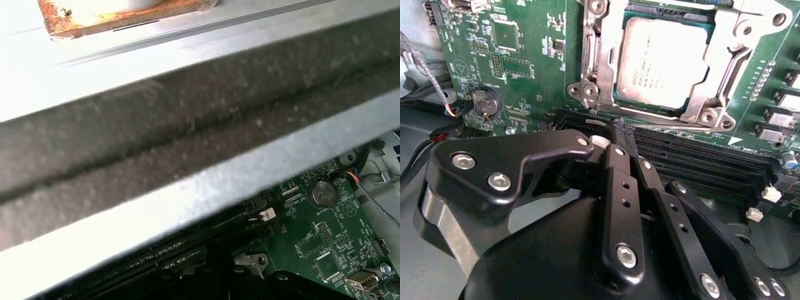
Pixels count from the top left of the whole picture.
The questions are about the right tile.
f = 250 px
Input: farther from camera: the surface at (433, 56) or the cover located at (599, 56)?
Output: My answer is the surface at (433, 56).
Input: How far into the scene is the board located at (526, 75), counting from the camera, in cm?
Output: It's roughly 16.1 centimetres from the lens.
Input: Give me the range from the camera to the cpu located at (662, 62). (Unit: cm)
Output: It's about 12.5 centimetres away.
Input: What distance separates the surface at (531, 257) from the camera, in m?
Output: The surface at (531, 257) sits about 0.062 metres away.
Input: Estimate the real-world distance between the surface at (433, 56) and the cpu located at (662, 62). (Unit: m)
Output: Straight line: 0.181 metres.
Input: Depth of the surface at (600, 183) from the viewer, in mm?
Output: 96 millimetres from the camera.
